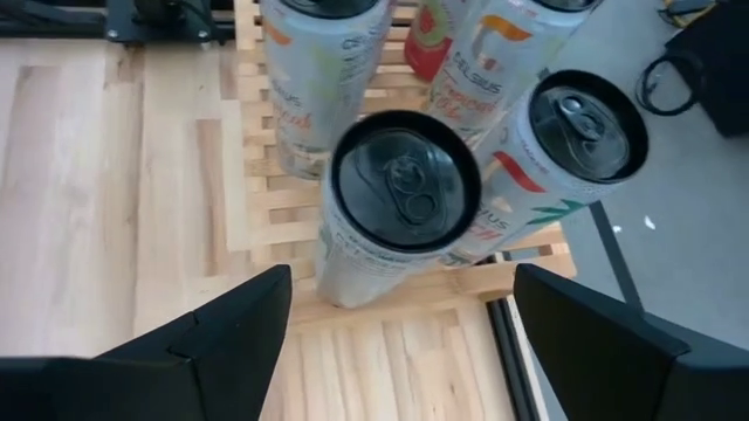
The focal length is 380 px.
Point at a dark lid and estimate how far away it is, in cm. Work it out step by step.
Position in the image: (404, 173)
Endpoints: (332, 181), (480, 181)
Size in pixels = 480 - 332 = 148 px
Physical size ≈ 5.1 cm
Depth = focal length * physical size / size in pixels = 380 * 5.1 / 148 = 13.1 cm
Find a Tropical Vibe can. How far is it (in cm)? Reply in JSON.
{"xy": [325, 34], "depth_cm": 15.7}
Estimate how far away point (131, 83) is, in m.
0.476
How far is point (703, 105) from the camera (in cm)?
194.1
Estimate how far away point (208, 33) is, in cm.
49.6
